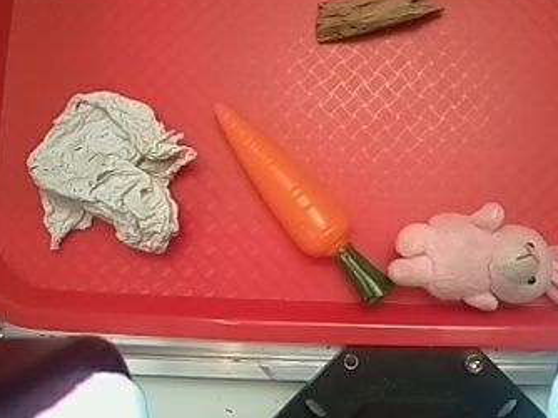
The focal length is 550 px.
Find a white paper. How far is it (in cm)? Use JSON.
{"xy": [112, 171], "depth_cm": 27.2}
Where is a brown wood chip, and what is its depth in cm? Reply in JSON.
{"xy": [373, 15], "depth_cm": 28.9}
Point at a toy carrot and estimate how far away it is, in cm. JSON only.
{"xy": [291, 191], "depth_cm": 27.0}
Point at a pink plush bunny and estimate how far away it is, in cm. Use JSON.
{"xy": [490, 259], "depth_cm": 25.9}
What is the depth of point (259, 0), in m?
0.299
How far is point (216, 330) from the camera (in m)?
0.268
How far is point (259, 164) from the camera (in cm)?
27.4
